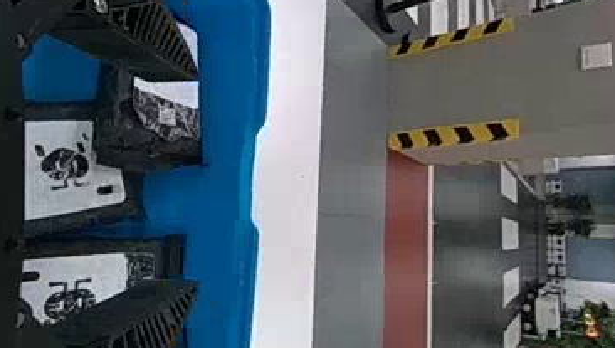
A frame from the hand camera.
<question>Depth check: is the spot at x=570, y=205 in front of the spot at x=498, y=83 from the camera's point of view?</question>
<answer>Nope.</answer>
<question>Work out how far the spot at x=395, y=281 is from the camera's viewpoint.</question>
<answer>2.54 m.</answer>
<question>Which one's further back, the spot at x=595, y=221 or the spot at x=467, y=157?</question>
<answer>The spot at x=595, y=221.</answer>
